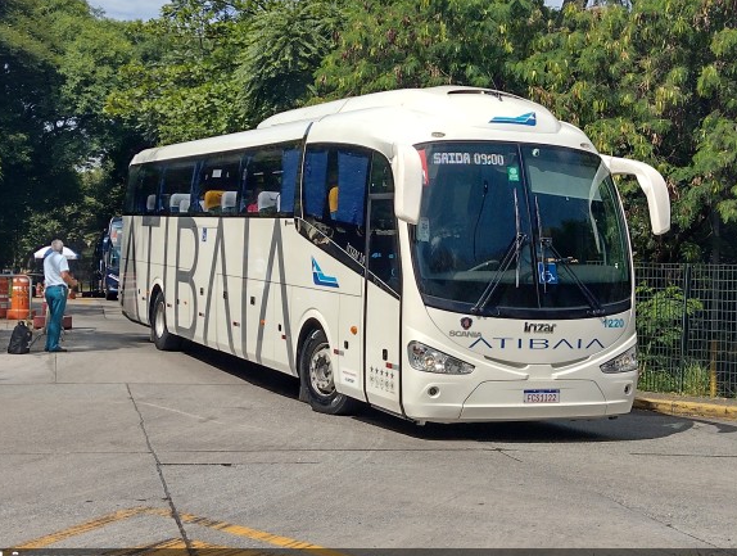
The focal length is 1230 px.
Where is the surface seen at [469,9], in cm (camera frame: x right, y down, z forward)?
(182, -483, 2219)

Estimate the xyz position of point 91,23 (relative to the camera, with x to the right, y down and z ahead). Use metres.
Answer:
(-13.16, -12.09, 58.50)

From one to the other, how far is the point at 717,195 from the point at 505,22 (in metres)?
5.82

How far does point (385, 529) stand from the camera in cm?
803

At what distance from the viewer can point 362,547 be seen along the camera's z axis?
755 centimetres

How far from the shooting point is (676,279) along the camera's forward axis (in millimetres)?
17425

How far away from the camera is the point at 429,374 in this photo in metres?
11.5

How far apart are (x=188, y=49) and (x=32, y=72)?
939cm

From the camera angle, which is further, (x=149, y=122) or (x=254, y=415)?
(x=149, y=122)

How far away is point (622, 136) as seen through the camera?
1908cm

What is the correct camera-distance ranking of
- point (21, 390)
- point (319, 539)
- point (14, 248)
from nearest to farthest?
point (319, 539)
point (21, 390)
point (14, 248)

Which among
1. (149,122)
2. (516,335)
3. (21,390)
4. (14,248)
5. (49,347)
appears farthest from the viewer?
(14,248)

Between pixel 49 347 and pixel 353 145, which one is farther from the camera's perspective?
pixel 49 347

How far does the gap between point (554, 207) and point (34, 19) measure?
46.1 metres

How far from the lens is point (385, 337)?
12.1m

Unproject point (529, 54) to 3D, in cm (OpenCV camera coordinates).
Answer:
(302, -419, 2310)

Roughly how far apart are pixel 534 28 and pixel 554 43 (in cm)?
139

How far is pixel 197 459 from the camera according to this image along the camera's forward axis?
10.7 metres

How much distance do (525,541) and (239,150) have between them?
1026cm

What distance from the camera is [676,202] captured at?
62.4 ft

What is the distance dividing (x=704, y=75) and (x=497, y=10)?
16.8 ft

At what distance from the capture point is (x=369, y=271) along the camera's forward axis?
12.5 meters

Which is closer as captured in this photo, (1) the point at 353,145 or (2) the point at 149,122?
(1) the point at 353,145
